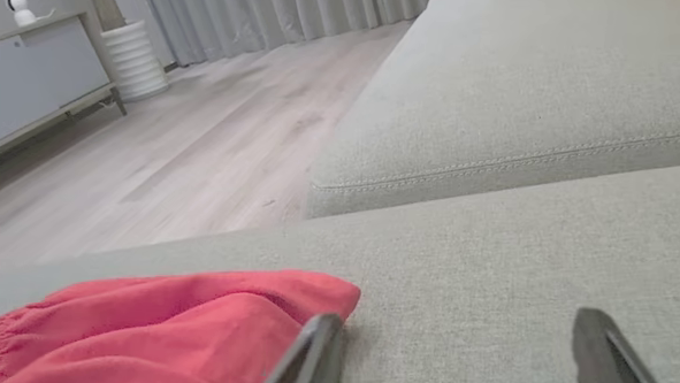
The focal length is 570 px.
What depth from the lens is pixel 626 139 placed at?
19.20 inches

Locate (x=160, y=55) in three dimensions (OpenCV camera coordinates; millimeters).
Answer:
(-1146, -867, 4187)

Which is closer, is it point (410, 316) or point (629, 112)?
point (410, 316)

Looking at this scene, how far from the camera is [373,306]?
27.4 cm

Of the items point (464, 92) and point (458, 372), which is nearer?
point (458, 372)

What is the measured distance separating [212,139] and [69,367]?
2.117m

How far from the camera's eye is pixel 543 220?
0.315m

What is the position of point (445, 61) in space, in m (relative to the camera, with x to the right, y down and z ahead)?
(0.143, -0.174, 0.783)

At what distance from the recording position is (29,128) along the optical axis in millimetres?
2580

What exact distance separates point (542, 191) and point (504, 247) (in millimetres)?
95

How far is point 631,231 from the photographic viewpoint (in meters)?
0.274

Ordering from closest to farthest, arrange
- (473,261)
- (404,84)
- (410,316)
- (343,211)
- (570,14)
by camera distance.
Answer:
(410,316) → (473,261) → (343,211) → (404,84) → (570,14)

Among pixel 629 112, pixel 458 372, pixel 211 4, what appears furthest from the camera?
pixel 211 4

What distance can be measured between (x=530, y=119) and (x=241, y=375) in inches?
16.84

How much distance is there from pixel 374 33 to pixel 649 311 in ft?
11.246

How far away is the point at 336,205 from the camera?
22.97 inches

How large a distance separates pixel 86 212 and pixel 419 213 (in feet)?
5.628

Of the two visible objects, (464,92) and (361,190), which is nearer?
(361,190)

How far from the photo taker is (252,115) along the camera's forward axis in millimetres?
2450

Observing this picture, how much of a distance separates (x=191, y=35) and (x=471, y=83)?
145.37 inches

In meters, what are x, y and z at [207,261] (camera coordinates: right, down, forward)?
(-0.086, 0.048, 0.398)

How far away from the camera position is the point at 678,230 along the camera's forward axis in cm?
26.3

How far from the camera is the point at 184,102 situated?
303.2 cm
